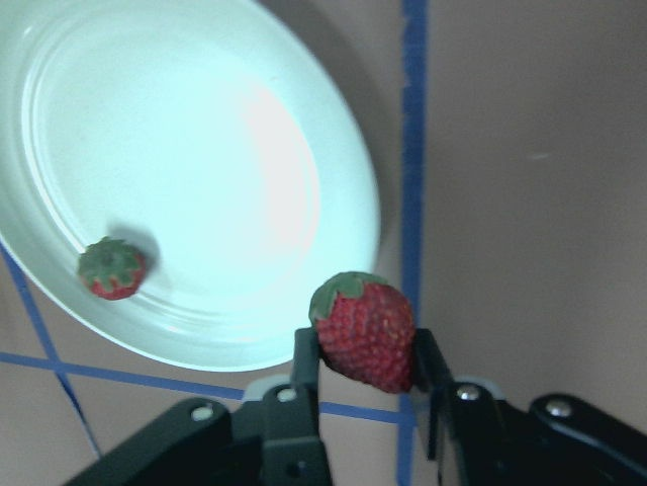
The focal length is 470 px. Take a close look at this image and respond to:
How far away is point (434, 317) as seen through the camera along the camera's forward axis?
0.811ft

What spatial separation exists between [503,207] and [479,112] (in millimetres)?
44

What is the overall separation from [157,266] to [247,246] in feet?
0.191

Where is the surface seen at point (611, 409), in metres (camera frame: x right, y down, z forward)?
(0.149, 0.090, 0.252)

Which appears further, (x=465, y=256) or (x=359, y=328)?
(x=465, y=256)

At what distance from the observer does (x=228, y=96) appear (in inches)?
8.14

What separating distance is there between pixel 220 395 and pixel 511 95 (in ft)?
0.822

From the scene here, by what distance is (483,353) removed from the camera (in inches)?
9.91

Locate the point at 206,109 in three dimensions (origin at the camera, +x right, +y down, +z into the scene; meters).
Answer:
(-0.056, -0.059, 0.213)

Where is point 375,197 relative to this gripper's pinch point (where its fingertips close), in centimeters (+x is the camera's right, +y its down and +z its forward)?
(0.8, -5.8, 5.6)

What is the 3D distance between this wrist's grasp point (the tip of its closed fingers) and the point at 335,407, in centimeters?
15.2

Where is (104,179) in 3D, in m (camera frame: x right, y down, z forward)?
(-0.117, -0.032, 0.244)

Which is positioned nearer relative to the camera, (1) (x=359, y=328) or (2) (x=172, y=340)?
(1) (x=359, y=328)

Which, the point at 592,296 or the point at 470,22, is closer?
the point at 470,22

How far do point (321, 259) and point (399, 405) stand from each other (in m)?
0.115

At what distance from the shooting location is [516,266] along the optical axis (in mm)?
223

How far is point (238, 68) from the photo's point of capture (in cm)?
19.7

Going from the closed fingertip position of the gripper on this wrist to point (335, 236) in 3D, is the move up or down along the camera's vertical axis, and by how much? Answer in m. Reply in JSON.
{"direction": "up", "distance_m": 0.041}

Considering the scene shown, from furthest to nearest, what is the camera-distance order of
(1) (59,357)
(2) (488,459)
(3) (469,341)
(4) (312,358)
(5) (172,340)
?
(1) (59,357)
(5) (172,340)
(3) (469,341)
(4) (312,358)
(2) (488,459)

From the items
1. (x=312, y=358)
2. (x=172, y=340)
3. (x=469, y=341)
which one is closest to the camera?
(x=312, y=358)

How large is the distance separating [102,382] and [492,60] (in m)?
0.322

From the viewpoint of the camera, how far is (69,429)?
1.236 ft

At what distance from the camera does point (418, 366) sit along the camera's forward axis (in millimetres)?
137

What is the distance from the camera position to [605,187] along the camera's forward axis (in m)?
0.197

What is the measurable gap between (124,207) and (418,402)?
185 millimetres

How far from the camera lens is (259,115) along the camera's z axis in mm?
207

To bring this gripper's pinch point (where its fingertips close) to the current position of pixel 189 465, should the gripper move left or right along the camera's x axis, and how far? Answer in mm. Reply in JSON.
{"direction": "left", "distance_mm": 41}
